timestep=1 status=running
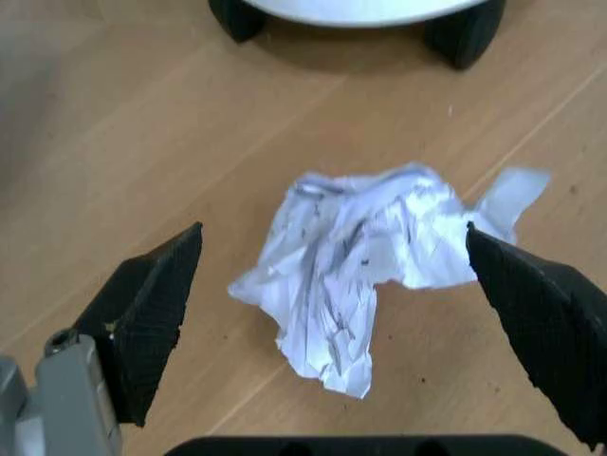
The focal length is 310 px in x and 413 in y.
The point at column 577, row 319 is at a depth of seventy-three millimetres.
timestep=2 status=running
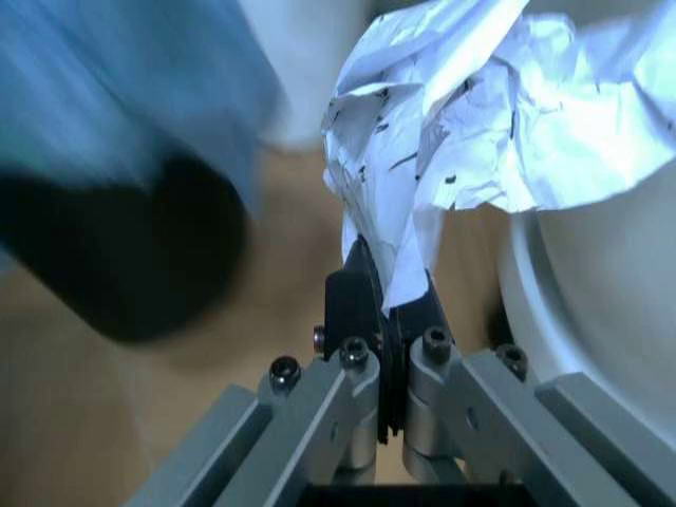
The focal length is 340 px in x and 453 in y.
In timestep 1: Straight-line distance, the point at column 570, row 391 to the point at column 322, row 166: one hundred eighty-nine millimetres.
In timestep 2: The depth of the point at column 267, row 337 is three hundred seven millimetres.
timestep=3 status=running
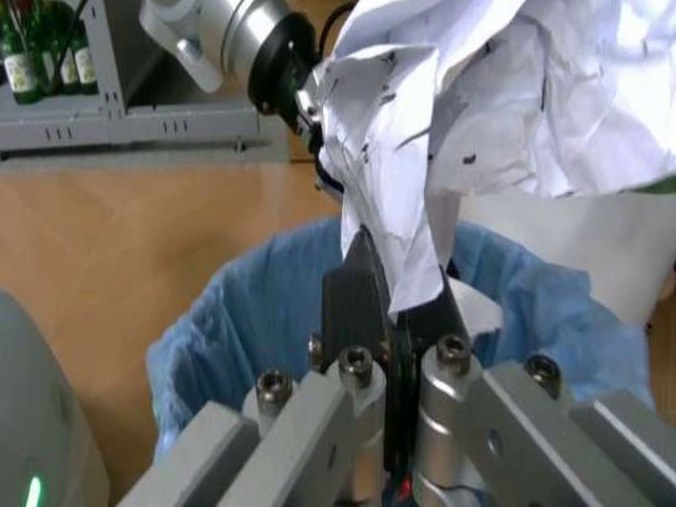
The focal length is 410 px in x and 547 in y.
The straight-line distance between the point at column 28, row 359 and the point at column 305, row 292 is two hundred fifty-nine millimetres.
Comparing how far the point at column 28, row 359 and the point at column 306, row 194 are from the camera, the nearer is the point at column 28, row 359.
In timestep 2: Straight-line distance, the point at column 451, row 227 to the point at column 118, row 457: three hundred thirty-three millimetres.
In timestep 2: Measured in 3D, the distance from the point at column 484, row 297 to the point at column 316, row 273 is one hundred fifty-eight millimetres.
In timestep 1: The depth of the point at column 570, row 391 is seventy-five millimetres.
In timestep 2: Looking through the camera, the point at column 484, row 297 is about three hundred five millimetres away.
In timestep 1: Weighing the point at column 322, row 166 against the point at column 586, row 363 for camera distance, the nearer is the point at column 586, row 363.
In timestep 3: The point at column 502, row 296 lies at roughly two hundred eighty-nine millimetres from the camera.
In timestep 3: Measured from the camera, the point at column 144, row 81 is one thousand three hundred fifty-nine millimetres away.
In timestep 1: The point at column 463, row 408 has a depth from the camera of one hundred seventy millimetres.
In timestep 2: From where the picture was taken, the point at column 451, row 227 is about three hundred forty-seven millimetres away.
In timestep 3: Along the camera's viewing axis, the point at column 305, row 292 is three hundred thirteen millimetres out.
